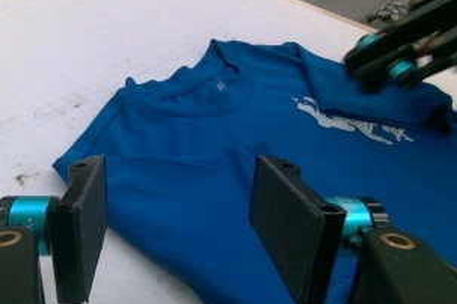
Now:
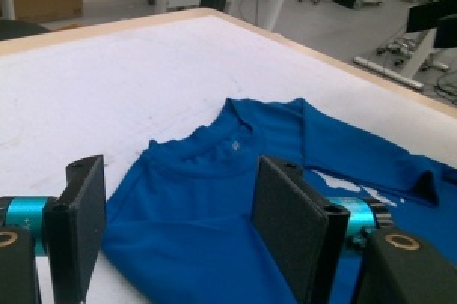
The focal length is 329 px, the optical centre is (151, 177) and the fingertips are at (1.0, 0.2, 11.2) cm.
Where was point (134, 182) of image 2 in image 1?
[108, 120]
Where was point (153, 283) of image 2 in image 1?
[128, 218]
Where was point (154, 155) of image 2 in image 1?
[131, 93]
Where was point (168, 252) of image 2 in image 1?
[145, 187]
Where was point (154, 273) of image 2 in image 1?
[129, 207]
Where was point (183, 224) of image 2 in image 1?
[162, 160]
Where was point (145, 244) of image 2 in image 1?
[121, 179]
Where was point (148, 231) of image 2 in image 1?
[124, 167]
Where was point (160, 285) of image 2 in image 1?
[136, 220]
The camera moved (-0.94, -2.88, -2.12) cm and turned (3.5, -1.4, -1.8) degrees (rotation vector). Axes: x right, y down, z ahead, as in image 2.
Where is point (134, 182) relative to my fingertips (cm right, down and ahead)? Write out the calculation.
Match in image 1: (108, 120)
Lens distortion: small
Corrected for the turn = (108, 120) rotated by (-3.5, 1.4, 1.8) degrees = (118, 139)
Shift in y = 139 - 182 = -43 px
Pixels from centre = 139 - 177 = -38 px
Depth = (focal length · move down - pixels from centre · move ahead) / shift = (329 · (-2.88) - (-38) · (-2.12)) / (-43) = (-947.52 - 80.56) / (-43) = -1028.08 / (-43) = 23.9 cm
Right of the camera = (x - centre x) · depth / focal length = (134 - 151) · 23.9 / 329 = -1.2 cm
Down from the camera = (y - centre y) · depth / focal length = (182 - 177) · 23.9 / 329 = 0.4 cm
From the fingertips = (right, down, depth) - fingertips = (-1.2, 0.4, 23.9) - (1.0, 0.2, 11.2) = (-2.2, 0.2, 12.7) cm
Between the fingers? no
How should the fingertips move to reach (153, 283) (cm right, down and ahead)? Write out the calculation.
Match in image 1: (128, 218)
Lens distortion: small
Corrected for the turn = (128, 218) rotated by (-3.5, 1.4, 1.8) degrees = (134, 238)
Shift in y = 238 - 283 = -45 px
Pixels from centre = 238 - 177 = 61 px
Depth = (focal length · move down - pixels from centre · move ahead) / shift = (329 · (-2.88) - 61 · (-2.12)) / (-45) = (-947.52 - (-129.32)) / (-45) = -818.2 / (-45) = 18.2 cm
Right of the camera = (x - centre x) · depth / focal length = (153 - 151) · 18.2 / 329 = 0.1 cm
Down from the camera = (y - centre y) · depth / focal length = (283 - 177) · 18.2 / 329 = 5.9 cm
From the fingertips = (right, down, depth) - fingertips = (0.1, 5.9, 18.2) - (1.0, 0.2, 11.2) = (-0.9, 5.7, 7.0) cm
Between the fingers? no
